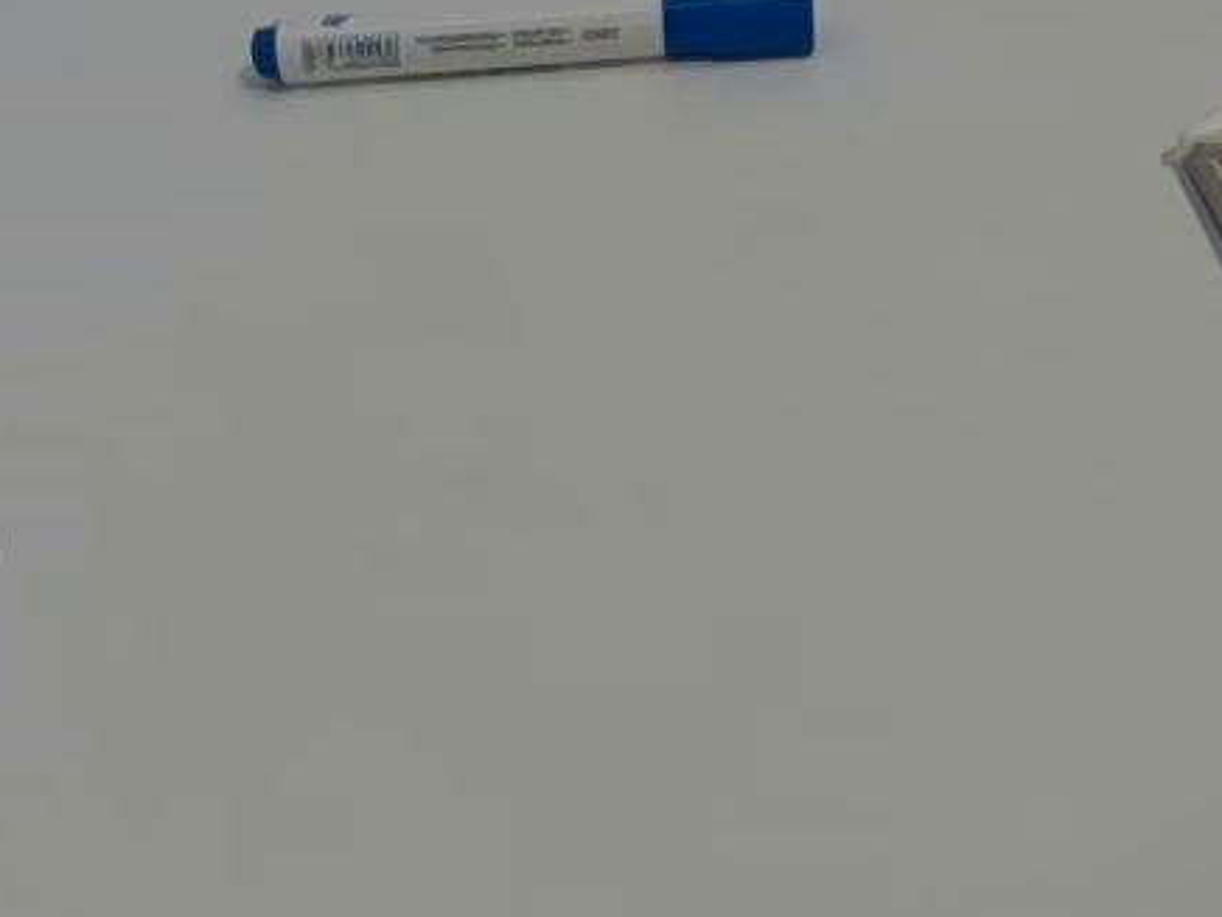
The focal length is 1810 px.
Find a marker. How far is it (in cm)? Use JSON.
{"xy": [749, 21], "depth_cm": 45.7}
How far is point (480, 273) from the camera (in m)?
0.42
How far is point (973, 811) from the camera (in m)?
0.30
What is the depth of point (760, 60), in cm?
46.5
